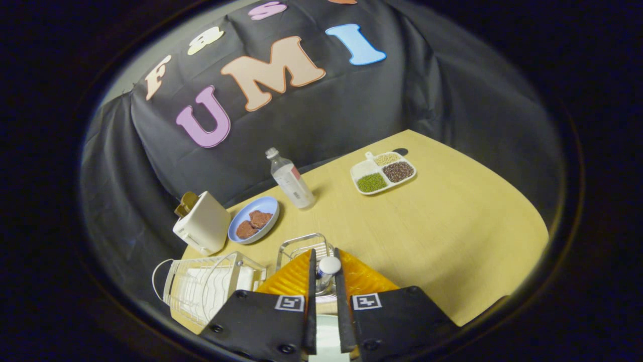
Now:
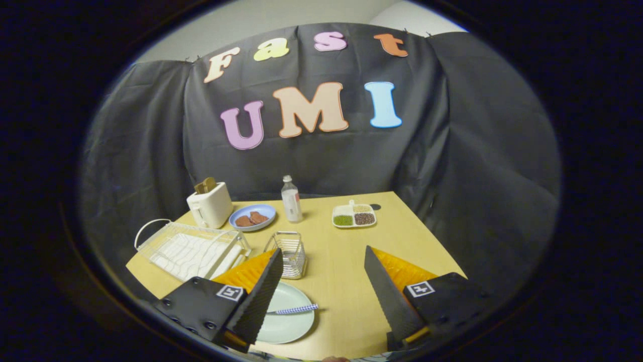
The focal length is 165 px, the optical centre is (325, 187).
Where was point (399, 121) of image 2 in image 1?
[382, 55]
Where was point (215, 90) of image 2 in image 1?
[161, 100]
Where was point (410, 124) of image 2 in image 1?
[396, 56]
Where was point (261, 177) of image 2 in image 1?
[248, 165]
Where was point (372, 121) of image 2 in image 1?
[352, 61]
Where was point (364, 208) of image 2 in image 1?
[390, 158]
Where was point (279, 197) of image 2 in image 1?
[274, 181]
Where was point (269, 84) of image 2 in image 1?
[213, 67]
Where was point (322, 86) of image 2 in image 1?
[276, 44]
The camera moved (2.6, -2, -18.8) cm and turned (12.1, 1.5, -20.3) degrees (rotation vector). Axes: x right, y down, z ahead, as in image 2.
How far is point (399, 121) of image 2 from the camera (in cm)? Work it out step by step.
Match in image 1: (382, 55)
Lens distortion: too large to triangulate
Estimated depth ≈ 74.8 cm
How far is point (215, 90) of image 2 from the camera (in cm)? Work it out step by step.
Match in image 1: (161, 100)
Lens distortion: too large to triangulate
Estimated depth ≈ 72.5 cm
